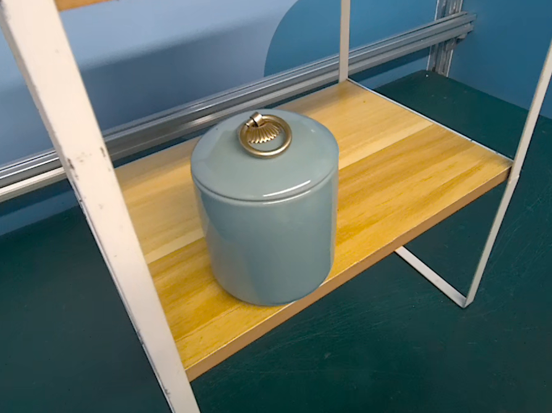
Side to side, the width of the grey-blue tea canister at (267, 156) is about 2.6 inches.
From one end to the other, the grey-blue tea canister at (267, 156) is roughly 3.7 inches.
Looking through the camera, the grey-blue tea canister at (267, 156) is about 7.3 inches away.
